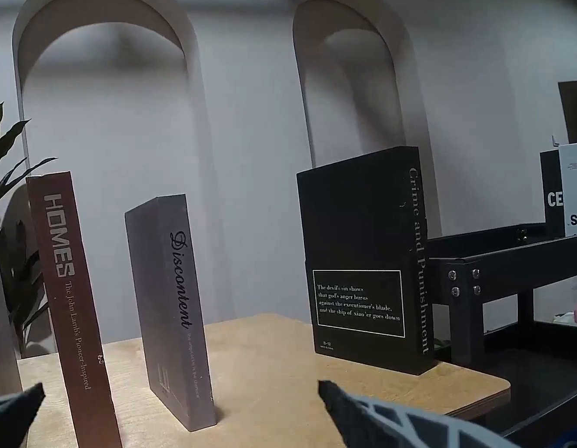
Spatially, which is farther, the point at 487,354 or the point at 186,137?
the point at 186,137

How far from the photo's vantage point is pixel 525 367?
920 millimetres

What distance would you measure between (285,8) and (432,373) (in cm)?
205.1

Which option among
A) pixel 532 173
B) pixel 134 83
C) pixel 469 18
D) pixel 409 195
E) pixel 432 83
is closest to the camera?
pixel 409 195

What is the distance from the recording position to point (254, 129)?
199.7 centimetres

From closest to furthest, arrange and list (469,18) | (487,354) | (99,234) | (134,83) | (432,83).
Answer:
(487,354) < (99,234) < (134,83) < (432,83) < (469,18)

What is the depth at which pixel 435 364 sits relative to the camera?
0.542 metres

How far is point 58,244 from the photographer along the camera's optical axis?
1.129 ft

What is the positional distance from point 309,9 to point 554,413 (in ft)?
7.702

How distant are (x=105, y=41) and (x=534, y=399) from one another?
2.062 metres

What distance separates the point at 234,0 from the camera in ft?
6.591

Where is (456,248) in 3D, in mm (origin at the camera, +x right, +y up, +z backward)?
(391, -53, -1034)

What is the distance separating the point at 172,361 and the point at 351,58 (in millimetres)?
2441

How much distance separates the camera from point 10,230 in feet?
4.717

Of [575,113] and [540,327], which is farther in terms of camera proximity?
[575,113]

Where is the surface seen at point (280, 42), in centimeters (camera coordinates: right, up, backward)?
(-2.2, 87.2, -210.5)

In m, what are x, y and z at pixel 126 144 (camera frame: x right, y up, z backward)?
(-0.722, 0.383, -1.885)

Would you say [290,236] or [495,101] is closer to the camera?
[290,236]

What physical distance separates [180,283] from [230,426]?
6.11 inches

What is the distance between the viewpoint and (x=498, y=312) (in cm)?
269.7

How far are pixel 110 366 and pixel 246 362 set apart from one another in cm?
23.2

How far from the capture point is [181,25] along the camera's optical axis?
1953mm

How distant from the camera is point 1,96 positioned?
1472 millimetres
